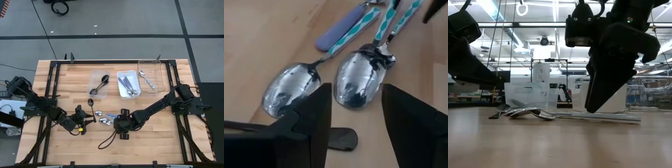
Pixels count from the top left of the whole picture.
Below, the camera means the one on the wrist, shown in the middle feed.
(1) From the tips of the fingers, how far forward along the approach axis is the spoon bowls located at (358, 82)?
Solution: 65 mm.
